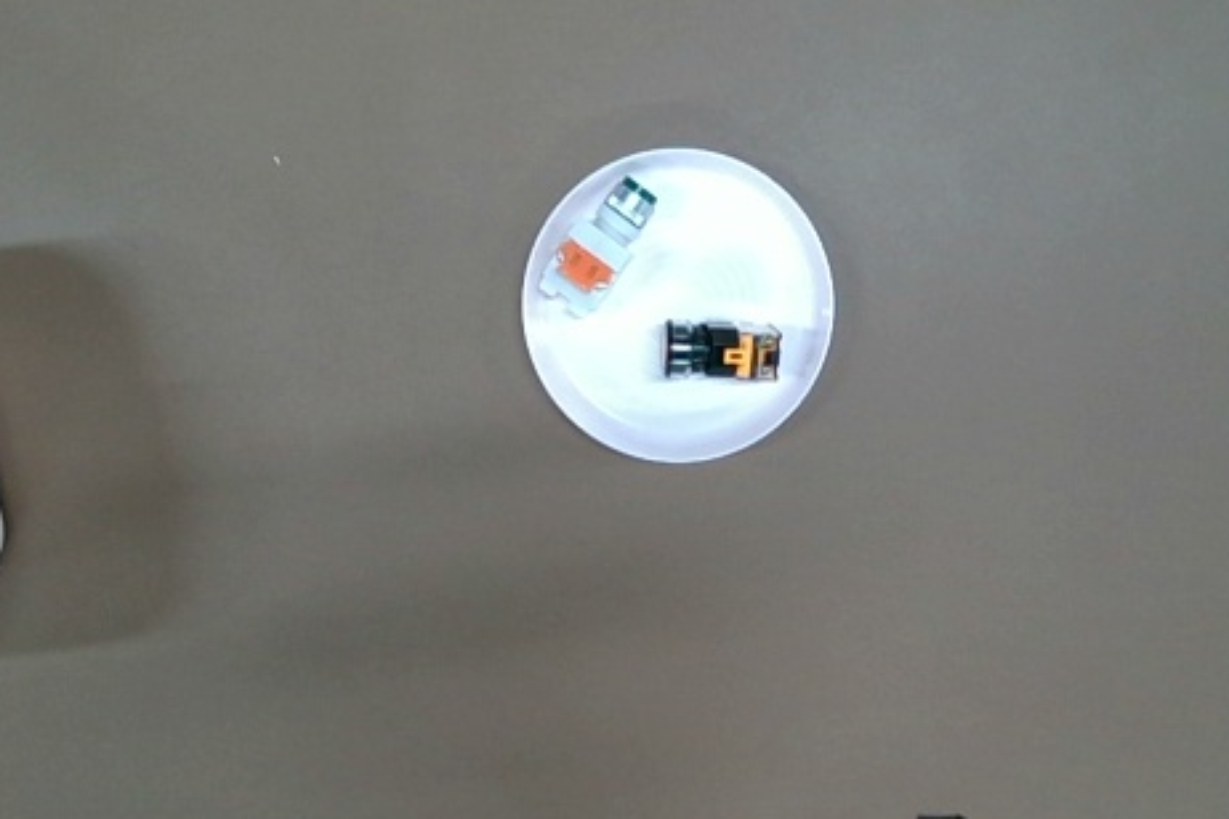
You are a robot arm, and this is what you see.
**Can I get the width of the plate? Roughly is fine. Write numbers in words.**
Nineteen centimetres.

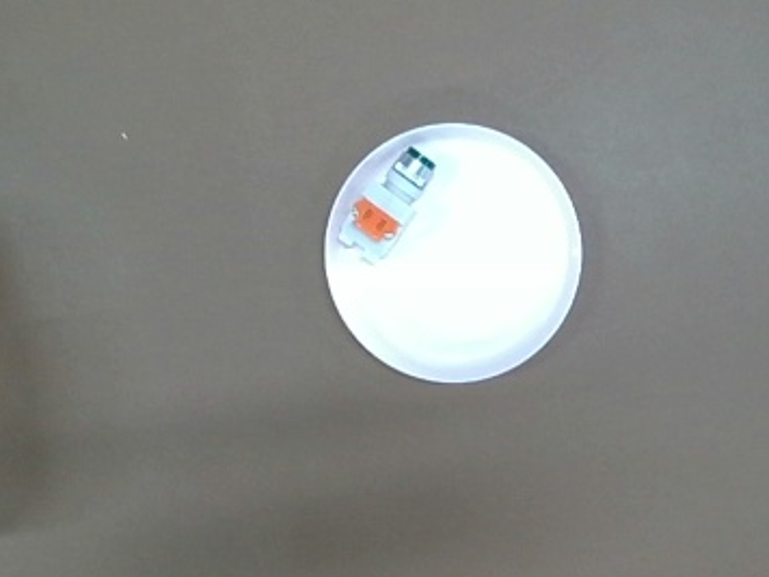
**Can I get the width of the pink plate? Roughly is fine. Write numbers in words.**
Nineteen centimetres.

